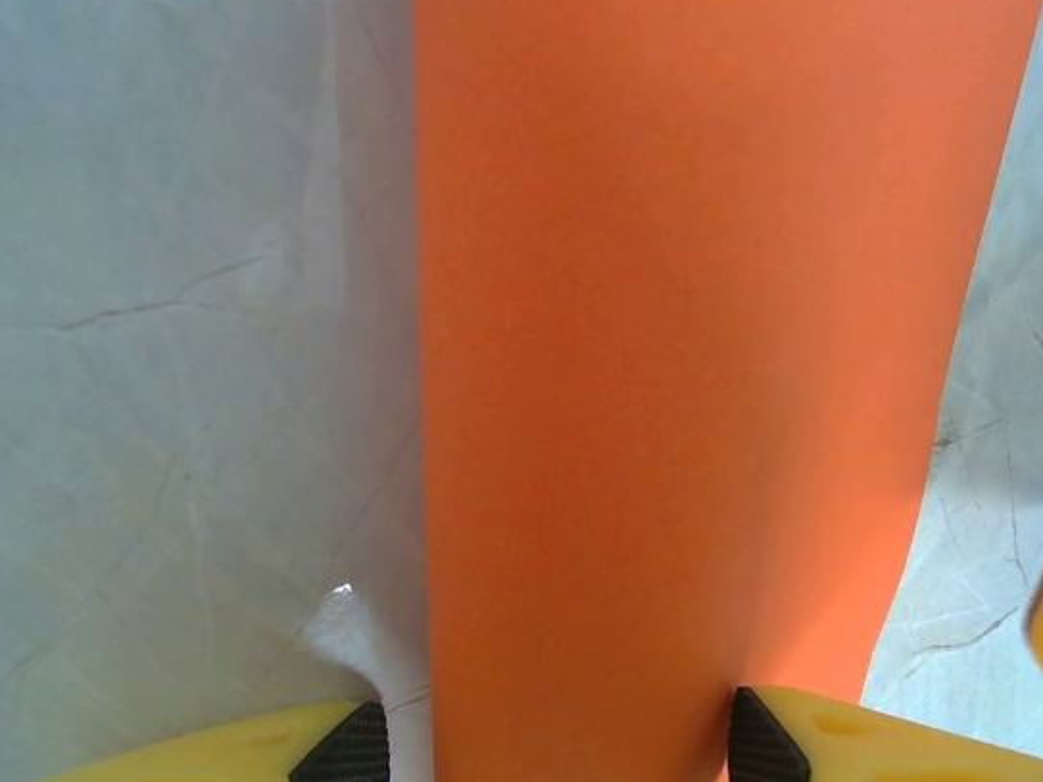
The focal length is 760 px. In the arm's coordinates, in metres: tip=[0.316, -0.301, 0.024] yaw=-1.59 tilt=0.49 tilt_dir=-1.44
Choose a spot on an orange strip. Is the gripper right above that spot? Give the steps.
Orange strip: at (707, 360)
Spot straight below the gripper: (544, 718)
Gap right in the picture ≈ 0.021 m
Gap up in the picture ≈ 0.043 m
Picture right, in the arm's axes = (cos(yaw), sin(yaw)) = (cos(-1.59), sin(-1.59)) = (-0.019, -1.000)
Picture up, in the arm's axes = (-sin(yaw), cos(yaw)) = (1.000, -0.019)
Move = gap right * picture right + gap up * picture up = 0.021 * (-0.019, -1.000) + 0.043 * (1.000, -0.019) = (0.043, -0.022) m
New position = tip + move = (0.316, -0.301) + (0.043, -0.022) = (0.359, -0.323) m
Distance to move = sqrt(0.043^2 + (-0.022)^2) = 0.048 m
Lined up (within 0.02 m)? 0.048 >= 0.02, so no
